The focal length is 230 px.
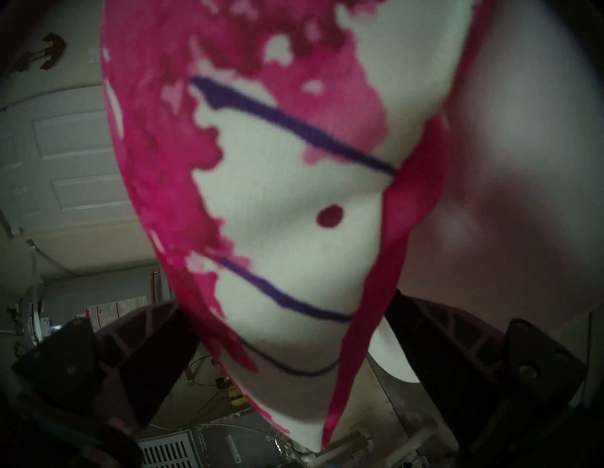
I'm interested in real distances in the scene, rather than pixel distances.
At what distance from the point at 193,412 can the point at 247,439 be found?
55.4cm

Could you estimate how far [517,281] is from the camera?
0.360ft

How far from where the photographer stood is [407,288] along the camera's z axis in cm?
18.1

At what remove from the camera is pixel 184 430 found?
2.846 feet

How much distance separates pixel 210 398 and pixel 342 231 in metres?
1.853

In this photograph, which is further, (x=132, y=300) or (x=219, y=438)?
(x=132, y=300)

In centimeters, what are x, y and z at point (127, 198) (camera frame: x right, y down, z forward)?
(-100.2, -19.6, 121.8)

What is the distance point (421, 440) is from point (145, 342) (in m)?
1.370

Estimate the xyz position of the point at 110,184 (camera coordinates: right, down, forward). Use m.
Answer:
(-1.033, -0.262, 1.107)

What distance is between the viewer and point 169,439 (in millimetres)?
815

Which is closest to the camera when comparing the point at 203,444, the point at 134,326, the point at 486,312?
the point at 134,326

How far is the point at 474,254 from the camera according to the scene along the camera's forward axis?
0.438 feet

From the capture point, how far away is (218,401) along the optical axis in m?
1.354

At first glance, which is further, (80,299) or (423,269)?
(80,299)

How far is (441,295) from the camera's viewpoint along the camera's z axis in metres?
0.156

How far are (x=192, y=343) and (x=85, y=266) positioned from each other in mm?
1960

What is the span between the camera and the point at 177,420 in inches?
49.58

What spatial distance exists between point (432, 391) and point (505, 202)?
111mm

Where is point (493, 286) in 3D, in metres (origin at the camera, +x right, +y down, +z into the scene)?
(0.117, 0.033, 0.123)

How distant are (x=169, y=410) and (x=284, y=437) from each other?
867 mm

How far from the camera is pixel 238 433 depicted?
101.5cm

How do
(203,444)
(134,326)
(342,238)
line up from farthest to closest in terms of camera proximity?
(203,444) → (134,326) → (342,238)

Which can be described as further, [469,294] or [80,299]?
[80,299]
